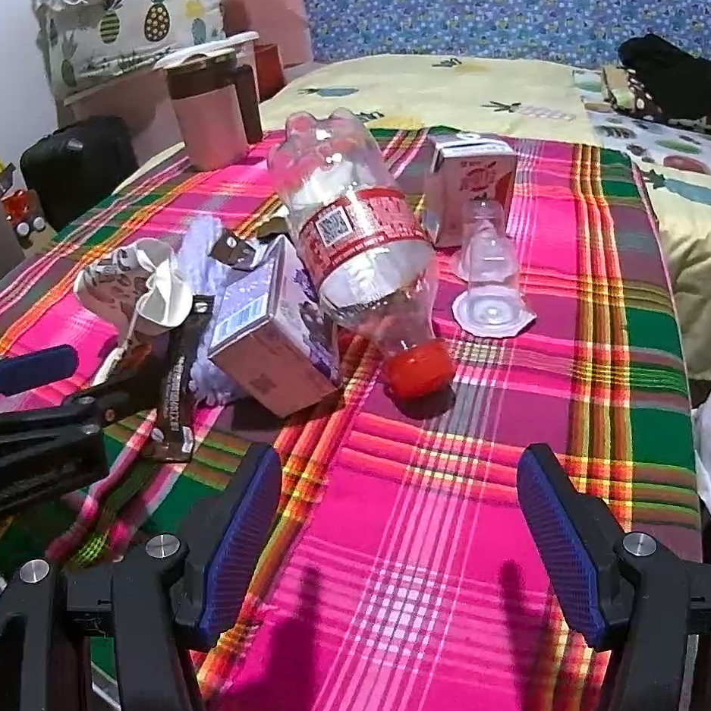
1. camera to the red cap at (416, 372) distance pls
about 20.1 centimetres
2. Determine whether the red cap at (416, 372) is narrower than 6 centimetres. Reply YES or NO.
YES
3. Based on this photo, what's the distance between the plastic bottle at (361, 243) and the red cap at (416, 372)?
about 6.1 centimetres
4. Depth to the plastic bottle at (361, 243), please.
about 19.8 centimetres
